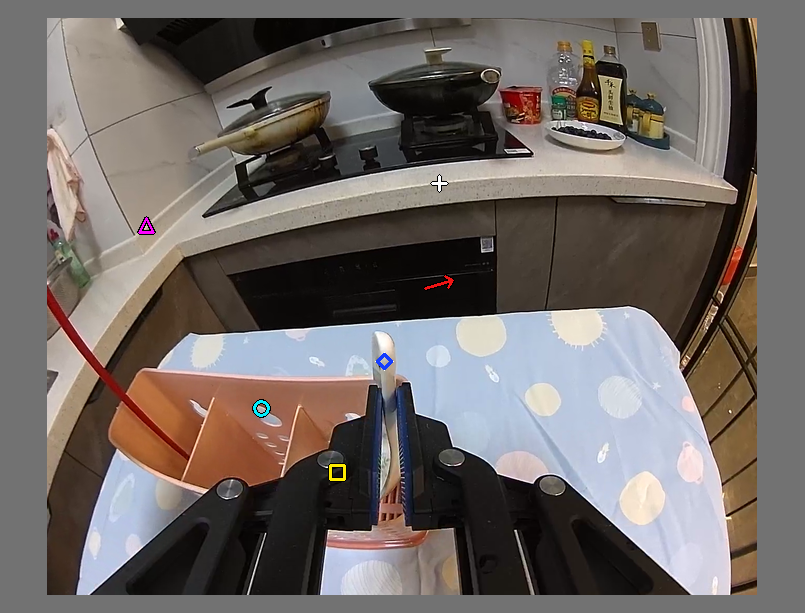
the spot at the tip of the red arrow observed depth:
658 millimeters
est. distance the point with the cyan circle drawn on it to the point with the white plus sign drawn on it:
451 millimeters
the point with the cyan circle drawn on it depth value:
171 millimeters
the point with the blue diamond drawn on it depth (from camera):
111 millimeters
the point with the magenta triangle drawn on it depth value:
619 millimeters
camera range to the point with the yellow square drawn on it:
72 millimeters
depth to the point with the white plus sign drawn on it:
508 millimeters
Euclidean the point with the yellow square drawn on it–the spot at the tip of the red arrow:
606 millimeters
